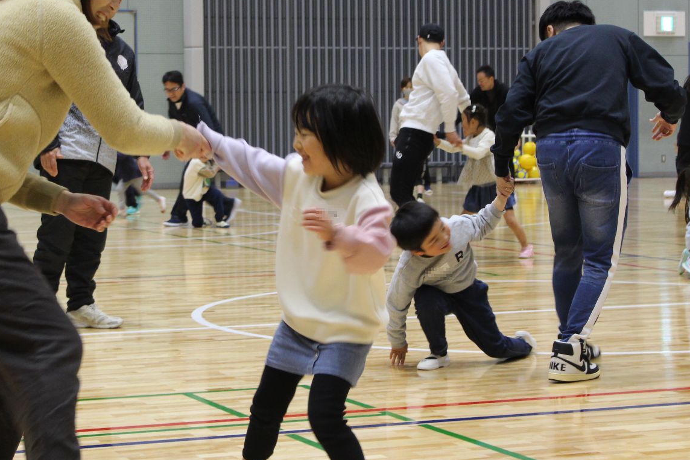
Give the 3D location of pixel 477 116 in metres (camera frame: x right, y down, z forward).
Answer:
(1.09, -0.94, 9.84)

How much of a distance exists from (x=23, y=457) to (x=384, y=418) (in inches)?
50.7

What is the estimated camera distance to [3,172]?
2.62 metres

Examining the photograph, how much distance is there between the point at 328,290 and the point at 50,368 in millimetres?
799

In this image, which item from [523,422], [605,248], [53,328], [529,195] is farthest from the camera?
[529,195]

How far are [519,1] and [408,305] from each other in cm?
1784

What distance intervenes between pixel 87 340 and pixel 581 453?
9.85 ft

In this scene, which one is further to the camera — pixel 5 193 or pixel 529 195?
pixel 529 195

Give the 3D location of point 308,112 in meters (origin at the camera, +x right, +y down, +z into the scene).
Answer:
(-0.09, -0.30, 3.00)

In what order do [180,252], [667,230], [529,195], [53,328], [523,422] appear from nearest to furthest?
[53,328]
[523,422]
[180,252]
[667,230]
[529,195]

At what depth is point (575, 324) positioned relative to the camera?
5.03m

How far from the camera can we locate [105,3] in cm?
278

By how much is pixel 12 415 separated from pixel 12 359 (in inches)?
9.0

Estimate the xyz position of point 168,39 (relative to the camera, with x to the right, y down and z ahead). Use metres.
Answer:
(-3.01, -3.25, 20.06)

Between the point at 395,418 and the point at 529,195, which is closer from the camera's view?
the point at 395,418

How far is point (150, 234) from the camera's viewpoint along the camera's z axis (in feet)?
40.1

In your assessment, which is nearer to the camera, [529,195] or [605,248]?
[605,248]

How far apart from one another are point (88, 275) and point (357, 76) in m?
15.3

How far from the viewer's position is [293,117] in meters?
3.04

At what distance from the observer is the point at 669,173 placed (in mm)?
23632

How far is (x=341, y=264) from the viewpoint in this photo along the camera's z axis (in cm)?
302

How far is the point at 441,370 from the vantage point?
206 inches

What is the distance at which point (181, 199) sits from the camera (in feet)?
41.8
